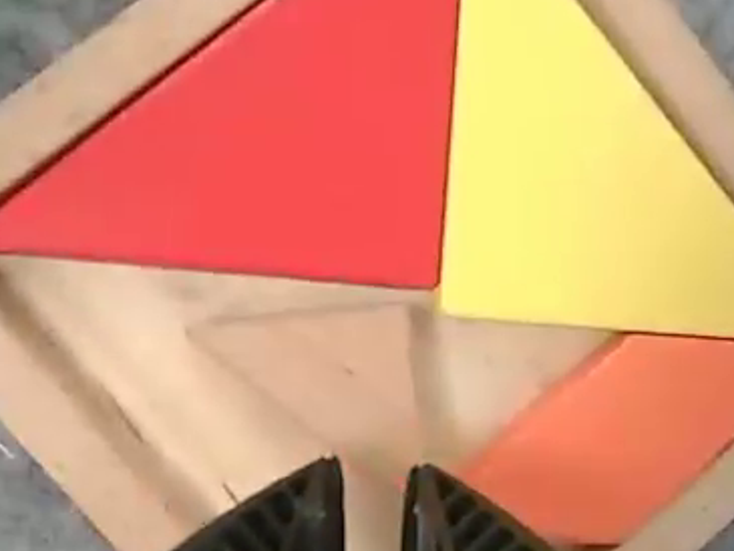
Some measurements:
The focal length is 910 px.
**Between the spot at pixel [171, 298] and the spot at pixel [53, 431], what's the distance (metres)?**
Around 0.03m

**Locate a red triangle and estimate the distance from the camera (metres).**
[258, 127], 0.14m

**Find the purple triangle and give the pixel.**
Not in this picture

